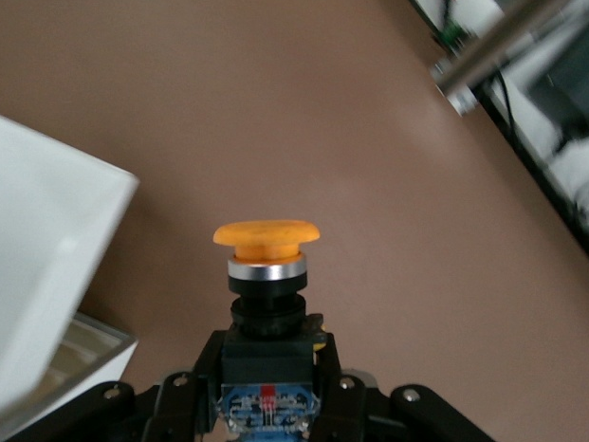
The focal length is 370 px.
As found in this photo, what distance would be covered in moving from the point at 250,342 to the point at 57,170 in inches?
10.72

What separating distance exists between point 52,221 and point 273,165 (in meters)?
0.290

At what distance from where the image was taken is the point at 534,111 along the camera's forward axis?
21.56 inches

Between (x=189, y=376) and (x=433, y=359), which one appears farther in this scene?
(x=433, y=359)

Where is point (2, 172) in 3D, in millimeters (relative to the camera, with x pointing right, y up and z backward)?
(-248, 41, -311)

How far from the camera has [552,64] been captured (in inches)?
18.47

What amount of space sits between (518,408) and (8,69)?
87.5 cm

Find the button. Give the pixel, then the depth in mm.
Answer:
(266, 267), 137 mm

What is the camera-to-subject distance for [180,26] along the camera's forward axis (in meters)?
0.532

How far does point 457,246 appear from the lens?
0.535 metres

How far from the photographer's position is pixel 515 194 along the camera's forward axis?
0.544m

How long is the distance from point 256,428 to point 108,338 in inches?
16.39

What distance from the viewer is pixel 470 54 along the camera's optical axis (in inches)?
17.41

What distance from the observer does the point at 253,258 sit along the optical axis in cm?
14.4

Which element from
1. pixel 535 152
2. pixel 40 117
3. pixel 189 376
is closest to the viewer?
pixel 189 376

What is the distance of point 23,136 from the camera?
0.313 metres

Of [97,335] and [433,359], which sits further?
[433,359]

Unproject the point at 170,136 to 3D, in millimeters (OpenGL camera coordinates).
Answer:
(-177, 121, -523)
